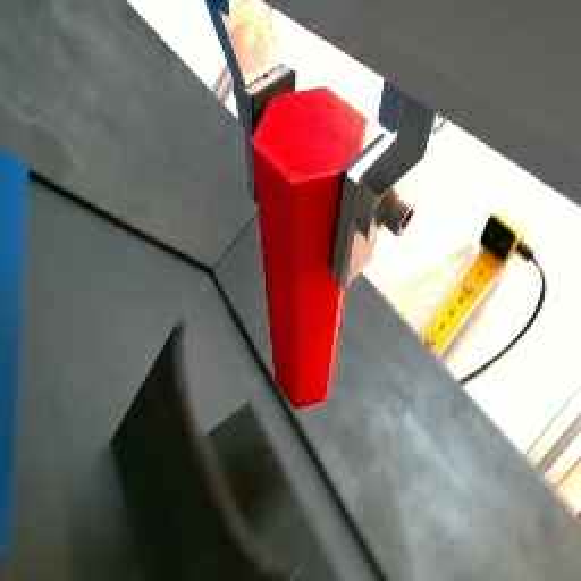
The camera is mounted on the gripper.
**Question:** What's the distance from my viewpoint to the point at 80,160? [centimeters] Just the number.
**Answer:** 39

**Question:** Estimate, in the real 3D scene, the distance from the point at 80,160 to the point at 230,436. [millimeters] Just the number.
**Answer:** 288

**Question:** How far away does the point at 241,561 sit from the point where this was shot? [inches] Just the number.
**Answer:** 6

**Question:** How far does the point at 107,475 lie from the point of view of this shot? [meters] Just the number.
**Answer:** 0.20

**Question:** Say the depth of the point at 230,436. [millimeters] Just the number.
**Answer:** 278

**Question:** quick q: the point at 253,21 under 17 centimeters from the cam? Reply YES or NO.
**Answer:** YES

